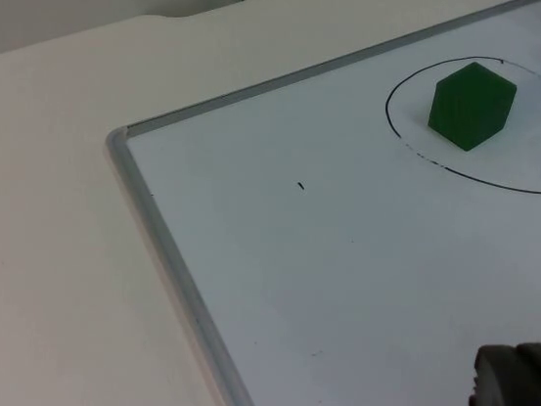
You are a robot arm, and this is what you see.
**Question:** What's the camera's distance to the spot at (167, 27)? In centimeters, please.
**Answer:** 70.9 cm

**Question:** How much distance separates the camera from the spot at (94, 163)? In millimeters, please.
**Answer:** 556 mm

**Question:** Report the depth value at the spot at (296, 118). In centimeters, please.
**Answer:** 58.9 cm

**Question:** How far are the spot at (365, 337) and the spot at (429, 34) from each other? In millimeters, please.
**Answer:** 396 mm

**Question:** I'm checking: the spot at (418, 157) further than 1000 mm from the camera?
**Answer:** no

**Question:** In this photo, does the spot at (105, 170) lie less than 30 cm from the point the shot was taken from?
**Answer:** no

